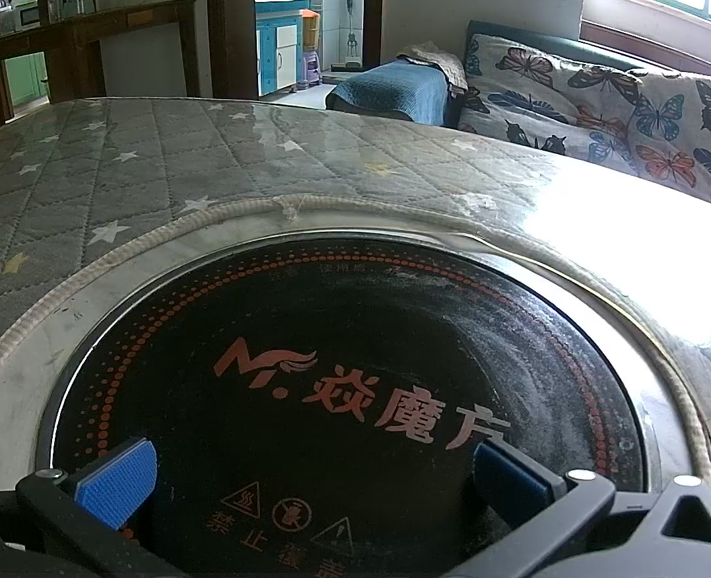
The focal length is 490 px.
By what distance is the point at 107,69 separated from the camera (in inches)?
92.18

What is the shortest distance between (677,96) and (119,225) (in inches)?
66.51

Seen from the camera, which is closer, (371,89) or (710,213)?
(710,213)

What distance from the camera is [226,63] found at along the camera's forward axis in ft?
7.221

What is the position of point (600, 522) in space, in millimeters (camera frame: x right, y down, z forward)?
(47, 42, 76)

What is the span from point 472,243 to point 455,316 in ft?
0.223

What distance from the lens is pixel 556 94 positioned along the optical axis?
4.711 feet

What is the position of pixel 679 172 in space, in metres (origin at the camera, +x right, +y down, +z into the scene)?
(1.061, -0.396, 1.319)

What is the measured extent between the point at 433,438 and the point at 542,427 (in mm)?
43

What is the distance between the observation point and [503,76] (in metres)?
1.495

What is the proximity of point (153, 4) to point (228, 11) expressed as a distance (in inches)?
14.99

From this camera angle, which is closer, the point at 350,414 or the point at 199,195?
the point at 350,414

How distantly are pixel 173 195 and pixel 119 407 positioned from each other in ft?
0.589

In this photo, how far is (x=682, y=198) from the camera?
1.216 ft

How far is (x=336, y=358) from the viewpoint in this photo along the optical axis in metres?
0.192

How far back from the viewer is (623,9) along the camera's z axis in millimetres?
1810

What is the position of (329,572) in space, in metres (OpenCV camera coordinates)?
(-0.006, 0.079, 0.121)

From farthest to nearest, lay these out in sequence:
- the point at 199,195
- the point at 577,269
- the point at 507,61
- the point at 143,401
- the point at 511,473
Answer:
the point at 507,61 > the point at 199,195 > the point at 577,269 > the point at 143,401 > the point at 511,473

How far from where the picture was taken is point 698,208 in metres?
0.359

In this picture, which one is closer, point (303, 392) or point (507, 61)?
point (303, 392)

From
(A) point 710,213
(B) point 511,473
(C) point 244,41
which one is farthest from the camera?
(C) point 244,41

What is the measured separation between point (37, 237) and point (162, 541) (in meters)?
0.228

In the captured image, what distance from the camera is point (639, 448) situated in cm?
15.7
